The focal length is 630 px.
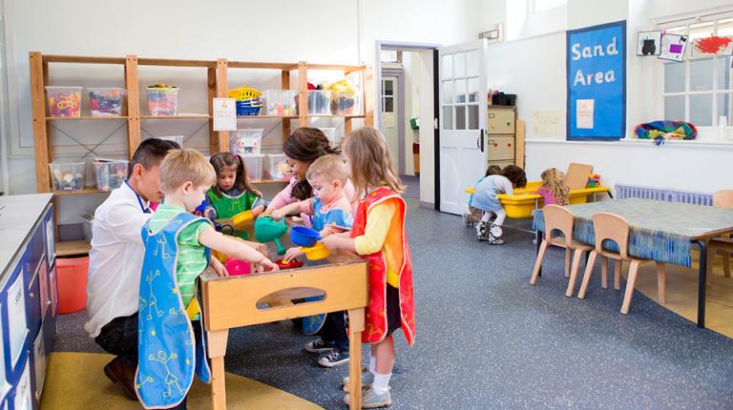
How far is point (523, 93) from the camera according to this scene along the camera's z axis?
298 inches

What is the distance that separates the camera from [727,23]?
5629mm

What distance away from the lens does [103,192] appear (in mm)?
5406

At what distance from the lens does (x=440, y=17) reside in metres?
7.72

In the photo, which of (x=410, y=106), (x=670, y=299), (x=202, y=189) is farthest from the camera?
(x=410, y=106)

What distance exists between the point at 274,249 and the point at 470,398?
1159 millimetres

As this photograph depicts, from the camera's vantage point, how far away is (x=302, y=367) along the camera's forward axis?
10.2ft

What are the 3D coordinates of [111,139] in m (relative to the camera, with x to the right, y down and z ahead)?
(-2.36, -0.61, 5.82)

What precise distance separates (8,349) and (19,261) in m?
0.43

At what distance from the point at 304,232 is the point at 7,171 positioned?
13.3ft

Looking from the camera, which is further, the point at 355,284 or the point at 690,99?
the point at 690,99

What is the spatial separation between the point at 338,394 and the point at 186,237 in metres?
1.07

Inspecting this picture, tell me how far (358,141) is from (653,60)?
4.67 m

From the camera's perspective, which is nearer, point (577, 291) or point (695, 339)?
point (695, 339)

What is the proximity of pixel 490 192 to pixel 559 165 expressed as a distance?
4.81ft

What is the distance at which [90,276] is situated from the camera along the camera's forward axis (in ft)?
9.09

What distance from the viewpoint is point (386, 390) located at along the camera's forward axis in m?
2.67

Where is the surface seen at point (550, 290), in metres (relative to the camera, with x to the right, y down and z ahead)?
(1.29, 0.60, 4.43)

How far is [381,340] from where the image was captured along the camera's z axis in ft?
8.48

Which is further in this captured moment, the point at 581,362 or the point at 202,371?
the point at 581,362

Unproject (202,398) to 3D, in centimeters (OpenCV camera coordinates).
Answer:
(-73, 86, 281)

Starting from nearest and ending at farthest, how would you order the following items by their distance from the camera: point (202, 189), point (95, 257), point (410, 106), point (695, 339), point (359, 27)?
1. point (202, 189)
2. point (95, 257)
3. point (695, 339)
4. point (359, 27)
5. point (410, 106)

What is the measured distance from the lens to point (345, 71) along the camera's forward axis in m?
6.79
